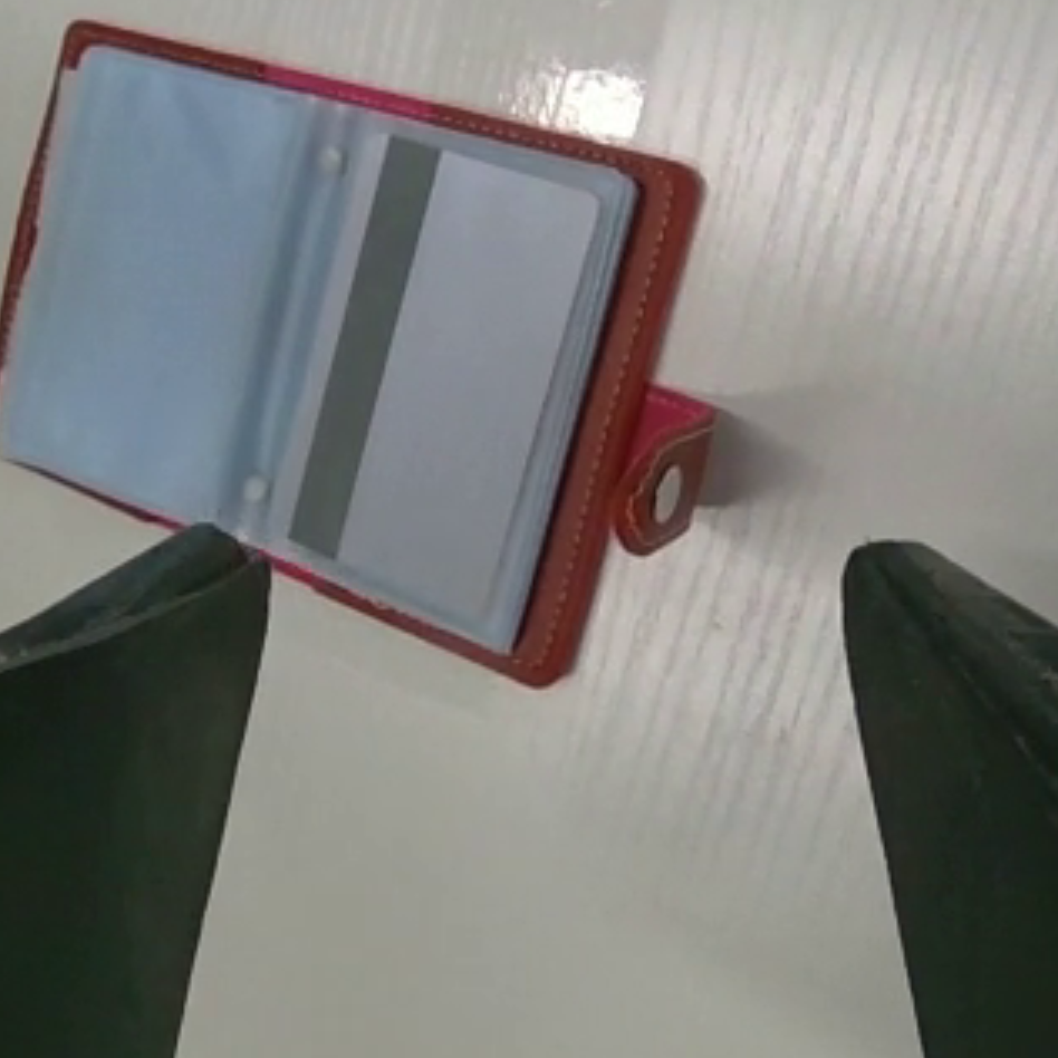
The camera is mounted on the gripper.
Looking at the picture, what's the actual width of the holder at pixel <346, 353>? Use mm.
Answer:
Close to 101mm.
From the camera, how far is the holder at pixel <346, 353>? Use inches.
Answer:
Close to 10.5in.
